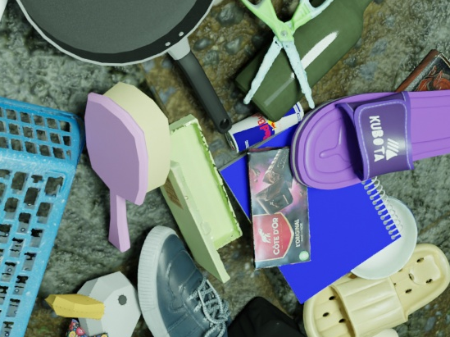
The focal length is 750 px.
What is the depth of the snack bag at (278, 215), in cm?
93.0
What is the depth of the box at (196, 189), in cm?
89.4
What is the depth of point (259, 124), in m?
0.886
